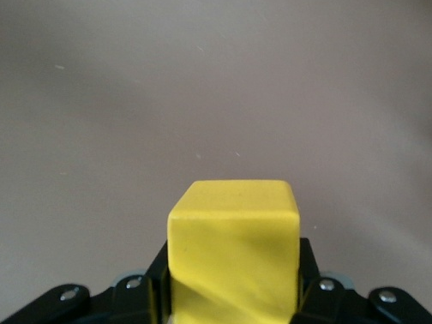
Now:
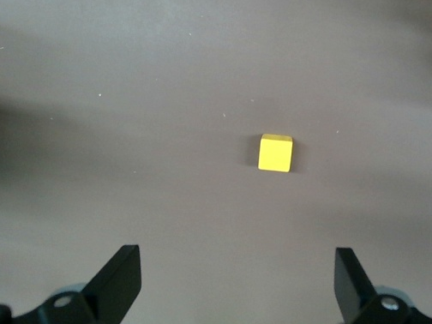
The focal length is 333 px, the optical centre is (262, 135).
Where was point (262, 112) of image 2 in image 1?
[242, 173]
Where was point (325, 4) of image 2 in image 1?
[362, 87]
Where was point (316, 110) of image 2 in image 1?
[302, 195]
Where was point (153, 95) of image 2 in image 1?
[123, 99]
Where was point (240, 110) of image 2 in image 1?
[218, 159]
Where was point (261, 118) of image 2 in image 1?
[237, 179]
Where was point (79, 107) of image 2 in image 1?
[22, 72]
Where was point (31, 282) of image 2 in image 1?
out of view
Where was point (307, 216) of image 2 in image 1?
hidden
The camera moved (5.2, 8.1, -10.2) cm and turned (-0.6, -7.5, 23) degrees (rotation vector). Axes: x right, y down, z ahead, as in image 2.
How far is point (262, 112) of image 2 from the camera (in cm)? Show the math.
Same point in image 1: (242, 173)
Lens distortion: small
With the camera's turn undone = (242, 173) rotated by (0.6, 7.5, -23) degrees = (300, 166)
Parallax in y = 166 - 112 = 54 px
Pixels from centre = 166 - 135 = 31 px
Depth = (focal length × move down - pixels from centre × move ahead) / parallax = (333 × 8.1 - 31 × (-10.2)) / 54 = (2697.3 - (-316.2)) / 54 = 3013.5 / 54 = 55.8 cm
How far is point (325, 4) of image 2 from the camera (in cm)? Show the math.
Same point in image 1: (362, 87)
Lens distortion: small
With the camera's turn undone = (362, 87) rotated by (0.6, 7.5, -23) degrees = (381, 35)
Parallax in x = 381 - 325 = 56 px
Pixels from centre = 381 - 262 = 119 px
Depth = (focal length × move right - pixels from centre × move ahead) / parallax = (333 × 5.2 - 119 × (-10.2)) / 56 = (1731.6 - (-1213.8)) / 56 = 2945.4 / 56 = 52.6 cm
